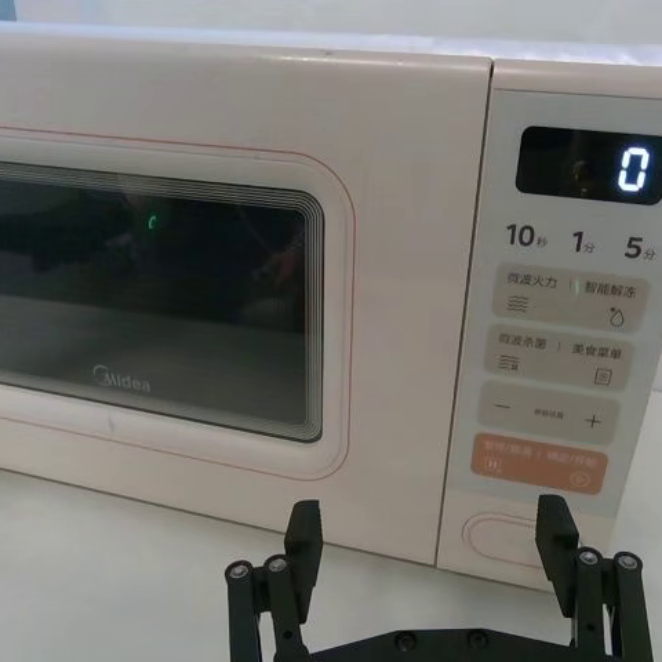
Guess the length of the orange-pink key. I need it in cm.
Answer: around 5.8 cm
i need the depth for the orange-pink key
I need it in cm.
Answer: Roughly 24.4 cm.
